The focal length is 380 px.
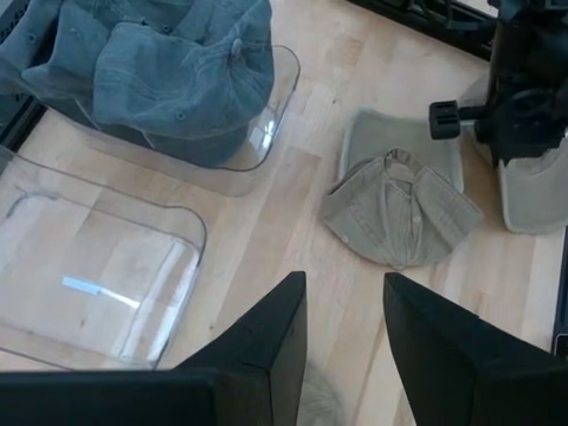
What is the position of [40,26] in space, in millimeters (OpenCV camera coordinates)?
(-197, -151, 320)

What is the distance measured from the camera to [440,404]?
69 millimetres

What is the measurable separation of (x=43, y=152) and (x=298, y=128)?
323mm

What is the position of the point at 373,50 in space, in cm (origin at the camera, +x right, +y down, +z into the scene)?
(14.2, -25.8, 60.0)

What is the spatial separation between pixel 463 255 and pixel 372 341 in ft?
0.576

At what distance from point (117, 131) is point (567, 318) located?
1.984 feet

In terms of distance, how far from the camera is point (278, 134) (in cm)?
53.1

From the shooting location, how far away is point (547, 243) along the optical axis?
0.528 m

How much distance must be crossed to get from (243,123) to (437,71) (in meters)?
0.404

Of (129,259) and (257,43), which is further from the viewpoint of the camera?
(129,259)

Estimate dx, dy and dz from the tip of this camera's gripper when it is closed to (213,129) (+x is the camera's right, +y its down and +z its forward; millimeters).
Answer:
(-76, -92, 226)

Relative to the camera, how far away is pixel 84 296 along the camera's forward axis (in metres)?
0.436

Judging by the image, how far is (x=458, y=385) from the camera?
0.061 meters

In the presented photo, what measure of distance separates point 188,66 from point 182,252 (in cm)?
22.2

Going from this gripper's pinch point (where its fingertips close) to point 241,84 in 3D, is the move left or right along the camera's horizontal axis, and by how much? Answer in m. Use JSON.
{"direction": "left", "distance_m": 0.052}

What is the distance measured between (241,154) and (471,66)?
0.414 meters

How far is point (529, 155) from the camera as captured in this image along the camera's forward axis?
400mm

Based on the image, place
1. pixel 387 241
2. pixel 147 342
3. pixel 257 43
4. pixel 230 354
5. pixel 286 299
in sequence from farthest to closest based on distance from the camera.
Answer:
pixel 387 241
pixel 147 342
pixel 257 43
pixel 286 299
pixel 230 354

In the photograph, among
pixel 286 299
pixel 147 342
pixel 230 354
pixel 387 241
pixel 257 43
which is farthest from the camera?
pixel 387 241

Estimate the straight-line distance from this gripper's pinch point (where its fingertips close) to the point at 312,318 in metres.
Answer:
0.365

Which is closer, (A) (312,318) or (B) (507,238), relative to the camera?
(A) (312,318)

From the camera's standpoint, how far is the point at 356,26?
612 millimetres

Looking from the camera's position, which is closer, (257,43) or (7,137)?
(257,43)

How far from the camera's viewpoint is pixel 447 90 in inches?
23.37

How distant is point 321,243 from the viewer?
0.489 metres

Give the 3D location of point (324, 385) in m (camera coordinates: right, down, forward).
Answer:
(0.045, 0.190, 0.417)

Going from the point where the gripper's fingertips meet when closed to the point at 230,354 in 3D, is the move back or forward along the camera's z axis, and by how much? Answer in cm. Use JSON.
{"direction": "back", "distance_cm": 4.6}
